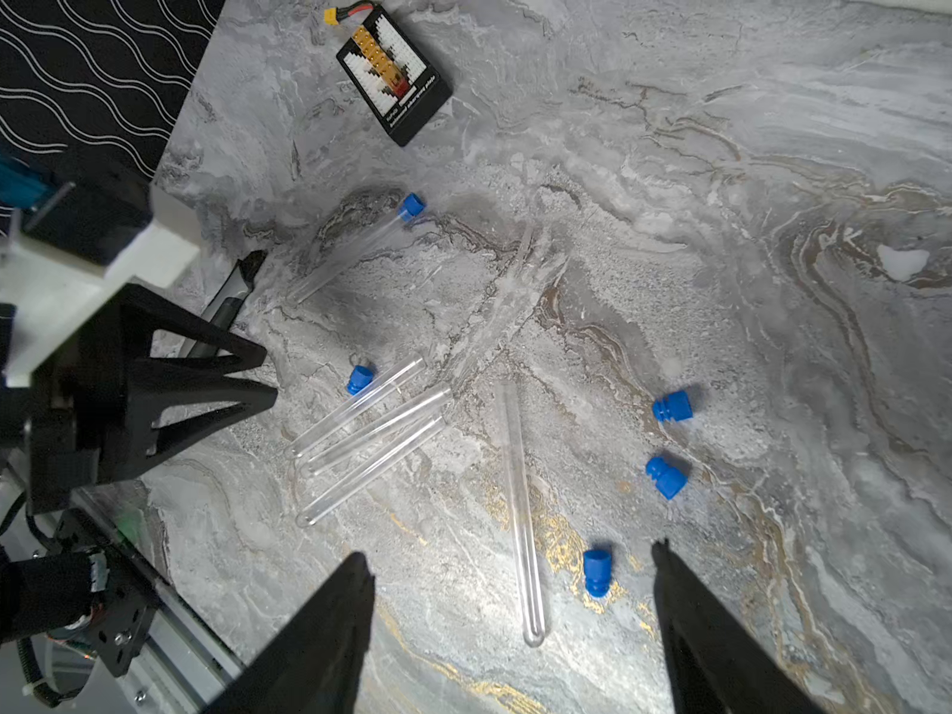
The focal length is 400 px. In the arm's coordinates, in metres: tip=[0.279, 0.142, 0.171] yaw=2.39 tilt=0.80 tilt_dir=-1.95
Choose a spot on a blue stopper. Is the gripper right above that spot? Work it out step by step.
Blue stopper: pixel (413, 204)
Going straight down, the gripper lands at: (615, 512)
Gap right in the image ≈ -0.156 m
Gap up in the image ≈ 0.227 m
Image right, in the arm's axes = (cos(yaw), sin(yaw)) = (cos(2.39), sin(2.39)) = (-0.731, 0.683)
Image up, in the arm's axes = (-sin(yaw), cos(yaw)) = (-0.683, -0.731)
Move = gap right × image right + gap up × image up = -0.156 × (-0.731, 0.683) + 0.227 × (-0.683, -0.731) = (-0.041, -0.272) m
New position = tip + move = (0.279, 0.142) + (-0.041, -0.272) = (0.238, -0.130) m
Distance to move = √((-0.041)² + (-0.272)²) = 0.275 m
Lined up (within 0.02 m)? 0.275 ≥ 0.02, so no
